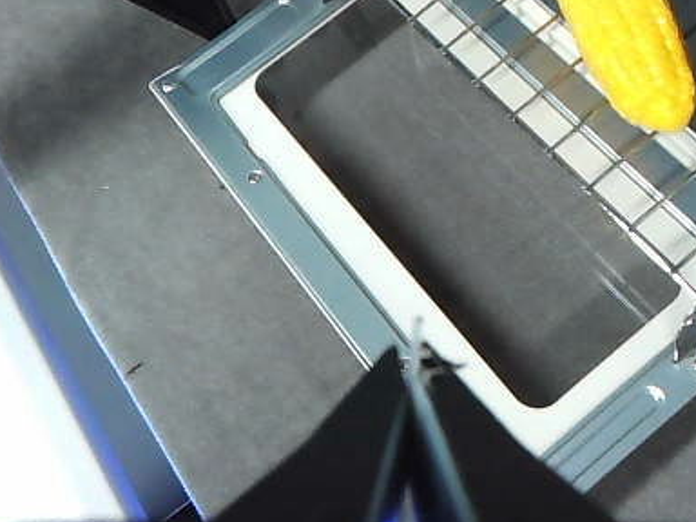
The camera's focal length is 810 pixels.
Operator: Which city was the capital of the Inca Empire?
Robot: The capital of the Inca Empire was Cusco.
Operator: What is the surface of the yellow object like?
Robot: Bumpy, with rows of kernels
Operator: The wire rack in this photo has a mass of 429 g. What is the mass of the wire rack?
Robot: The wire rack has a mass of 429 g.
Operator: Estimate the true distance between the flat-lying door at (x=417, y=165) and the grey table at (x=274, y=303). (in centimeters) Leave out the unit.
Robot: 10.3
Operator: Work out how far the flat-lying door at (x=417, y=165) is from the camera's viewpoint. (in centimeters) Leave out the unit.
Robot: 42.7
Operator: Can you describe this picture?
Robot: A dark gripper reaches over a blue-grey framed panel with a dark see-through window, next to a wire rack and a yellow corn cob on a grey surface.
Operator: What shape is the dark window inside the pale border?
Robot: It is a rectangle with rounded corners.
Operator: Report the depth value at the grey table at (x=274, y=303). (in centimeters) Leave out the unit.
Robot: 42.2
